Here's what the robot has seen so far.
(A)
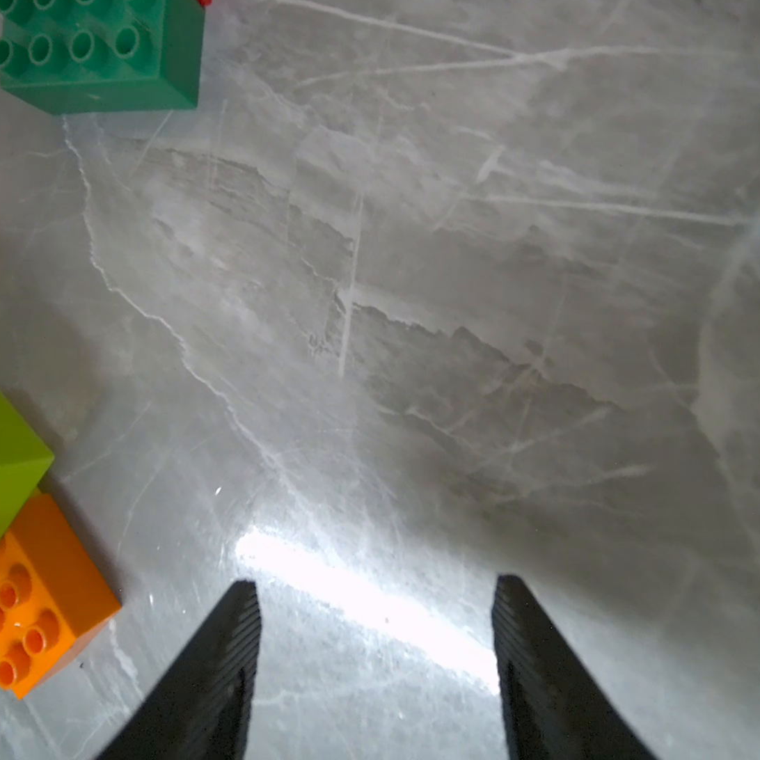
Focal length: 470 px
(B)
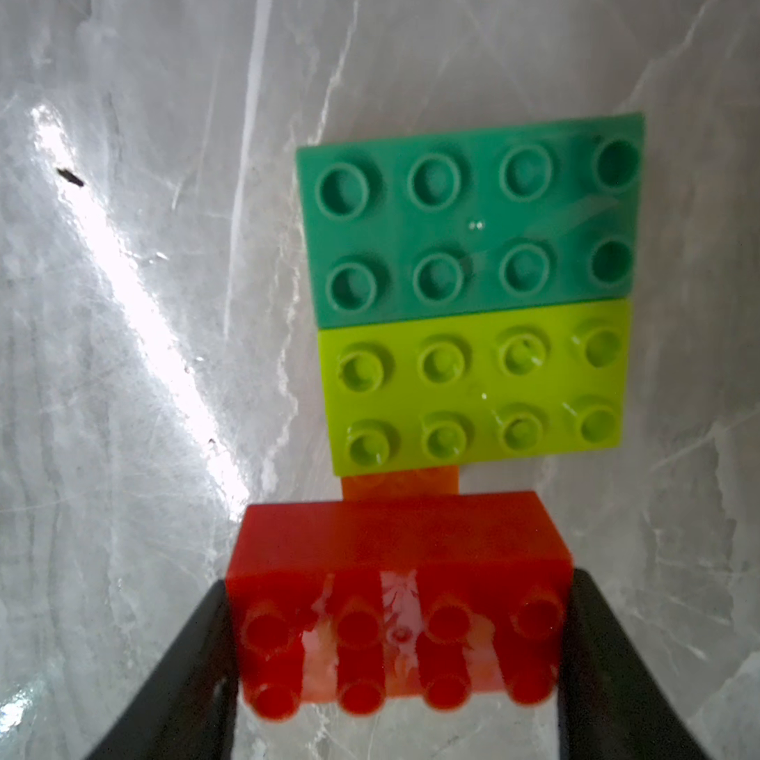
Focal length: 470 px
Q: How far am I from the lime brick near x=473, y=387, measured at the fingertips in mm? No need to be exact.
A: around 47 mm
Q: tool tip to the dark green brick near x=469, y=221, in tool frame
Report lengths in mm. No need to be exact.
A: 19 mm to the right / 67 mm up / 24 mm forward
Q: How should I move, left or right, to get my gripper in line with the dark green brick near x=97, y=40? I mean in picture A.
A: left
